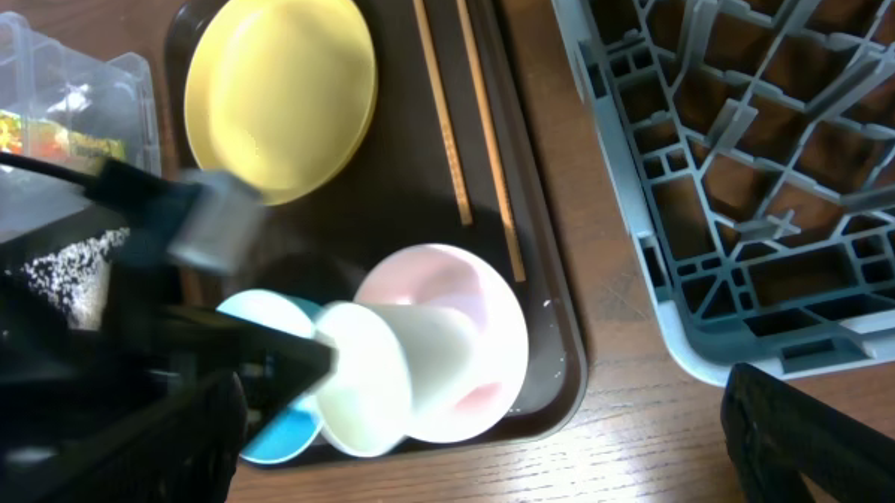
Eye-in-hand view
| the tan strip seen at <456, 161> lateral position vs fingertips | 14 mm to the left |
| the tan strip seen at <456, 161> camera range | 339 mm |
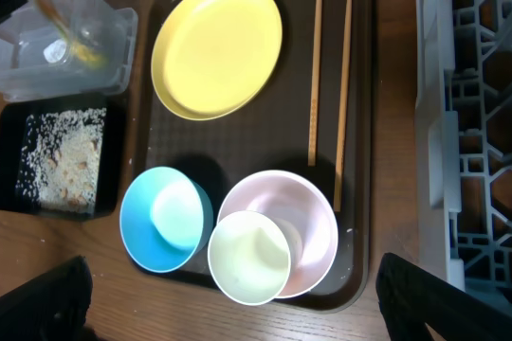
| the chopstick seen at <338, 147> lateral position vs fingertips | 112 mm to the right |
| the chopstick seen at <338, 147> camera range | 314 mm |
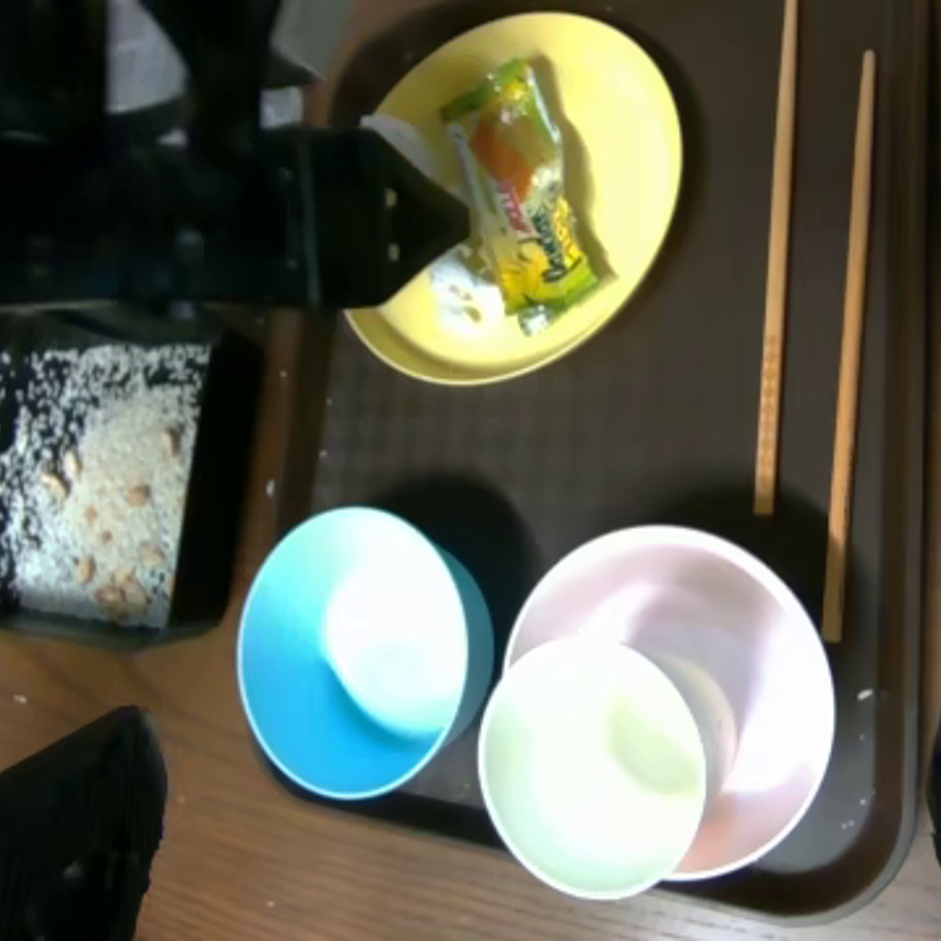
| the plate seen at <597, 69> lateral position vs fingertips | 29 mm to the right |
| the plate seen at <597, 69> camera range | 390 mm |
